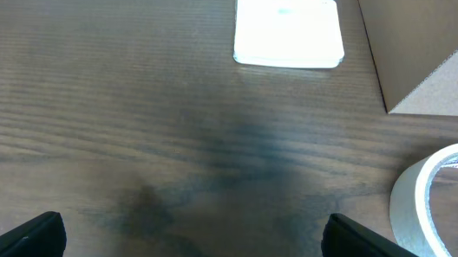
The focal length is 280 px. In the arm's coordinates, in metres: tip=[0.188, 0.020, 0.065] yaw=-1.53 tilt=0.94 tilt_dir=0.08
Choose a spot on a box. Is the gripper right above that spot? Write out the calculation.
Box: at (413, 3)
Spot straight below the gripper: (196, 249)
Error right in the image ≈ 0.139 m
Error up in the image ≈ 0.139 m
Image right, in the arm's axes = (cos(yaw), sin(yaw)) = (cos(-1.53), sin(-1.53)) = (0.041, -0.999)
Image up, in the arm's axes = (-sin(yaw), cos(yaw)) = (0.999, 0.041)
Move = error right × image right + error up × image up = 0.139 × (0.041, -0.999) + 0.139 × (0.999, 0.041) = (0.145, -0.133) m
Target = tip + move = (0.188, 0.020) + (0.145, -0.133) = (0.333, -0.113) m
Distance to move = √(0.145² + (-0.133)²) = 0.197 m
Lined up (within 0.02 m)? 0.197 ≥ 0.02, so no
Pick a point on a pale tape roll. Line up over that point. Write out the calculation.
Pale tape roll: at (413, 228)
Spot straight below the gripper: (196, 249)
Error right in the image ≈ 0.112 m
Error up in the image ≈ 0.008 m
Image right, in the arm's axes = (cos(yaw), sin(yaw)) = (cos(-1.53), sin(-1.53)) = (0.041, -0.999)
Image up, in the arm's axes = (-sin(yaw), cos(yaw)) = (0.999, 0.041)
Move = error right × image right + error up × image up = 0.112 × (0.041, -0.999) + 0.008 × (0.999, 0.041) = (0.013, -0.112) m
Target = tip + move = (0.188, 0.020) + (0.013, -0.112) = (0.201, -0.092) m
Distance to move = √(0.013² + (-0.112)²) = 0.113 m
Already lined up (within 0.02 m)? 0.113 ≥ 0.02, so no
